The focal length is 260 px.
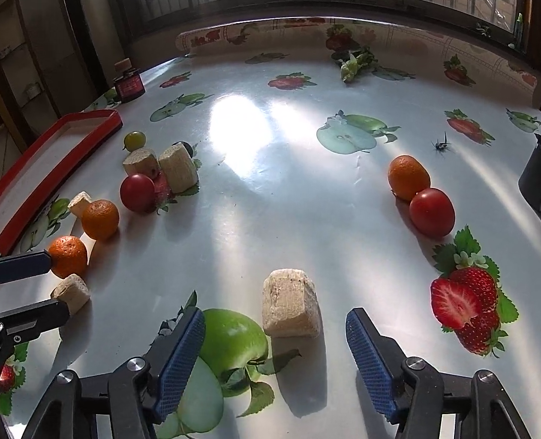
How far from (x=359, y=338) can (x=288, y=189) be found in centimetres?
13.5

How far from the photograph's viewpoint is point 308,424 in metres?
0.099

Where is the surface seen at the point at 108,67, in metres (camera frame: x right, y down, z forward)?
(-1.218, -1.186, 1.472)

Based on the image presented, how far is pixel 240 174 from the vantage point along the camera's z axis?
0.228m

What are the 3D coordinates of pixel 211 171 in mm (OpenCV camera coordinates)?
(-53, -44, 235)

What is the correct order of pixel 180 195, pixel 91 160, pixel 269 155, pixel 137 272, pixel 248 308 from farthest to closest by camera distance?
pixel 91 160 → pixel 269 155 → pixel 180 195 → pixel 137 272 → pixel 248 308

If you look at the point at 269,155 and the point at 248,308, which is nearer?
the point at 248,308

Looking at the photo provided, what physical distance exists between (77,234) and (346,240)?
24.3 cm

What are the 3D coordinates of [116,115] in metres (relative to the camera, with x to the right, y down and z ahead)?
(-0.237, -0.166, 0.337)

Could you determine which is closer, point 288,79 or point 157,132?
point 157,132

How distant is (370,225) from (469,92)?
1.419ft

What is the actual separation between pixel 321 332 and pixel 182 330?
76 mm

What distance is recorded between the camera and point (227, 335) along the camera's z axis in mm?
136

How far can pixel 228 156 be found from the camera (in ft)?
0.816

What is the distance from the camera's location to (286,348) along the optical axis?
0.420ft

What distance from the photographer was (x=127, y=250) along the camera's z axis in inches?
7.32

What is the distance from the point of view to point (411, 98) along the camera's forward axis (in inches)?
12.47

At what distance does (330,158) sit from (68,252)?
237 millimetres

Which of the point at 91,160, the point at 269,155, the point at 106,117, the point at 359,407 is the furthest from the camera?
the point at 106,117

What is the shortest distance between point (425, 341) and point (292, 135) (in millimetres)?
219

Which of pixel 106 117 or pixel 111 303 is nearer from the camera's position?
pixel 111 303

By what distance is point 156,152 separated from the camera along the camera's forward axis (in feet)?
0.915

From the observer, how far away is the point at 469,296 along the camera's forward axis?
0.128m
